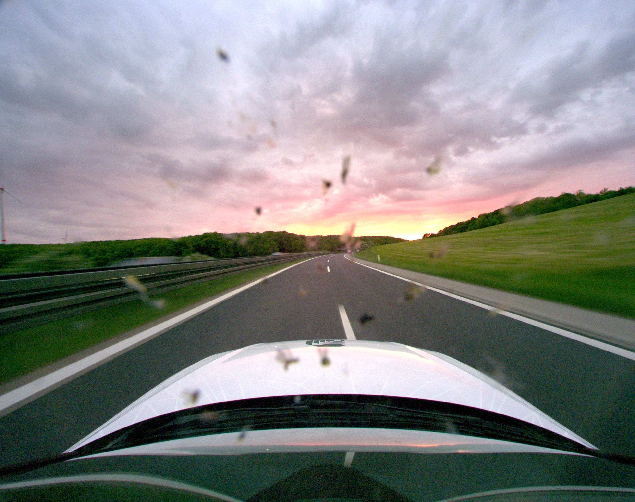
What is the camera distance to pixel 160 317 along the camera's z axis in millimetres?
5525

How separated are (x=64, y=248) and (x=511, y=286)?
32.1 metres

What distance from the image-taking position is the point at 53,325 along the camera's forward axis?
4133 mm

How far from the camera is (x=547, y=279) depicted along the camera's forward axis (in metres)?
8.23

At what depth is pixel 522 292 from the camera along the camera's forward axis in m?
8.13

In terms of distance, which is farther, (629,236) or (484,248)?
(484,248)

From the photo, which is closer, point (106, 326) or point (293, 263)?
point (106, 326)

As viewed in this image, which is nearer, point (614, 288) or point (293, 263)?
point (614, 288)

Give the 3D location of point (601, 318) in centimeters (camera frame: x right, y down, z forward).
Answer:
(596, 144, 508)

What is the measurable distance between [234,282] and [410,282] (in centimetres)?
831

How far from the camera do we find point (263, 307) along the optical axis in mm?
6616

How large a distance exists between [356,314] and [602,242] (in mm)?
32077

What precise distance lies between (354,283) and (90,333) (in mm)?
9049

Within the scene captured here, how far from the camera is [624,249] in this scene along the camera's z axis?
1789 centimetres

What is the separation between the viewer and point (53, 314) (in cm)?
379

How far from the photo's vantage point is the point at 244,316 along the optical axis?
5711mm

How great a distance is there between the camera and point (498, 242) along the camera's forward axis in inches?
1671

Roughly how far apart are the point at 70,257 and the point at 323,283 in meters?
24.2

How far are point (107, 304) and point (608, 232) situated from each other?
167ft

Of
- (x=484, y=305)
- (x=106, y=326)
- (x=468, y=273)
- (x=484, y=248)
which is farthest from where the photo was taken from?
(x=484, y=248)

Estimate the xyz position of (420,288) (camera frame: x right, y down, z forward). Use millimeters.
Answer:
(3938, 1528, 9472)

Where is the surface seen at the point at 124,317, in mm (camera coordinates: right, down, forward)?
(-4454, 1510, 5360)

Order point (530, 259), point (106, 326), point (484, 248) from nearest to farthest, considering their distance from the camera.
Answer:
1. point (106, 326)
2. point (530, 259)
3. point (484, 248)
